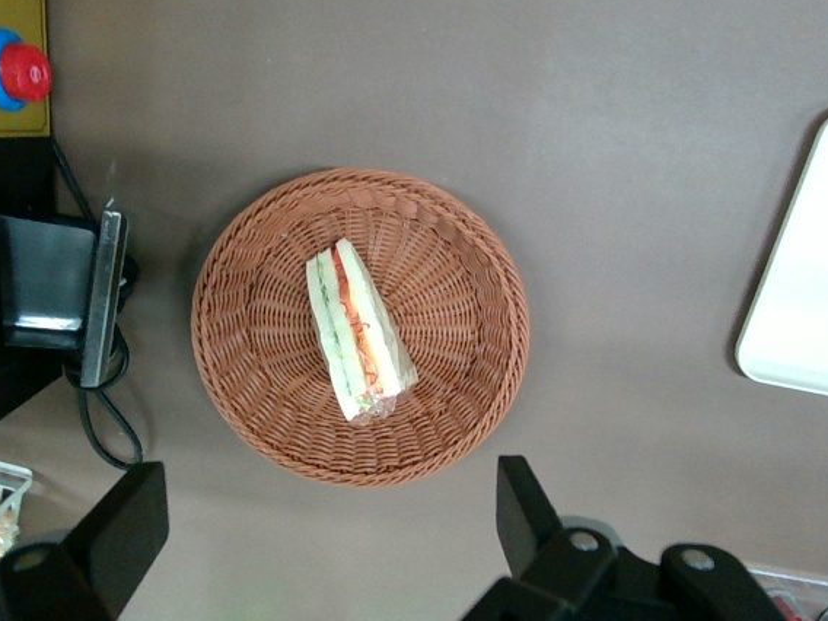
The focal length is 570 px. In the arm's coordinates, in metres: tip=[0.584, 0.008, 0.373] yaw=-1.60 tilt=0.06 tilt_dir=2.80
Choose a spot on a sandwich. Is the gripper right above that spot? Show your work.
Sandwich: pixel (357, 331)
Where the gripper would land: (399, 250)
Gap right in the picture ~ -0.032 m
Gap up in the picture ~ -0.052 m
Picture right, in the arm's axes = (cos(yaw), sin(yaw)) = (cos(-1.60), sin(-1.60)) = (-0.029, -1.000)
Picture up, in the arm's axes = (-sin(yaw), cos(yaw)) = (1.000, -0.029)
Move = gap right * picture right + gap up * picture up = -0.032 * (-0.029, -1.000) + (-0.052) * (1.000, -0.029) = (-0.051, 0.034) m
Target = tip + move = (0.584, 0.008) + (-0.051, 0.034) = (0.533, 0.042) m
Length of the move = sqrt((-0.051)**2 + 0.034**2) = 0.061 m
Lined up (within 0.02 m)? 0.061 >= 0.02, so no
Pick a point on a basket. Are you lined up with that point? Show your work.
Basket: pixel (252, 388)
Where the gripper would land: (399, 250)
Gap right in the picture ~ -0.140 m
Gap up in the picture ~ -0.131 m
Picture right, in the arm's axes = (cos(yaw), sin(yaw)) = (cos(-1.60), sin(-1.60)) = (-0.029, -1.000)
Picture up, in the arm's axes = (-sin(yaw), cos(yaw)) = (1.000, -0.029)
Move = gap right * picture right + gap up * picture up = -0.140 * (-0.029, -1.000) + (-0.131) * (1.000, -0.029) = (-0.127, 0.144) m
Target = tip + move = (0.584, 0.008) + (-0.127, 0.144) = (0.457, 0.152) m
Length of the move = sqrt((-0.127)**2 + 0.144**2) = 0.192 m
Lined up (within 0.02 m)? 0.192 >= 0.02, so no
